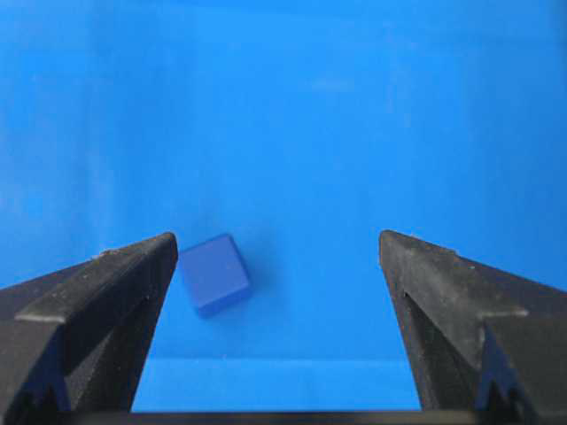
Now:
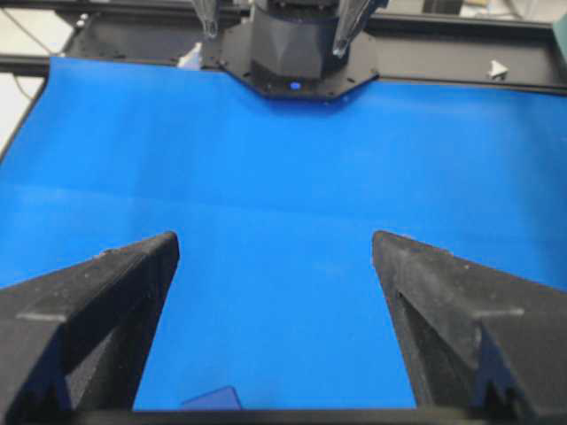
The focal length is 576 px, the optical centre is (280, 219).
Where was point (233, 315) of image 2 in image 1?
[244, 159]
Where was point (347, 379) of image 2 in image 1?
[368, 228]
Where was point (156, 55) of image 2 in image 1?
out of view
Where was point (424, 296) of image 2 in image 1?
on the gripper
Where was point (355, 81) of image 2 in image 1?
out of view
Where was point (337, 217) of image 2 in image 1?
[360, 34]
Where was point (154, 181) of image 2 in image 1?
out of view
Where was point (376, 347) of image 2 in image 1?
[400, 192]
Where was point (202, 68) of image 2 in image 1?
out of view
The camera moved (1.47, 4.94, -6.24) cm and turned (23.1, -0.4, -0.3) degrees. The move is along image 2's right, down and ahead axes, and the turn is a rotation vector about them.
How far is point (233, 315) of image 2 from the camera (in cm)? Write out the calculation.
Same point in image 1: (244, 159)
Lens distortion: small
Corrected for the turn = (244, 159) rotated by (-23.1, 0.4, 0.3) degrees = (246, 397)
Shift in y = 397 - 315 = 82 px
Pixels from centre = 397 - 219 = 178 px
Depth = (focal length · move down - pixels from centre · move ahead) / shift = (576 · 4.94 - 178 · (-6.24)) / 82 = (2845.44 - (-1110.72)) / 82 = 3956.16 / 82 = 48.2 cm
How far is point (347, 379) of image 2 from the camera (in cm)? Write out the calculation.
Same point in image 1: (368, 228)
Lens distortion: small
Corrected for the turn = (368, 228) rotated by (-23.1, 0.4, 0.3) degrees = (380, 476)
Shift in y = 476 - 379 = 97 px
Pixels from centre = 476 - 219 = 257 px
Depth = (focal length · move down - pixels from centre · move ahead) / shift = (576 · 4.94 - 257 · (-6.24)) / 97 = (2845.44 - (-1603.68)) / 97 = 4449.12 / 97 = 45.9 cm
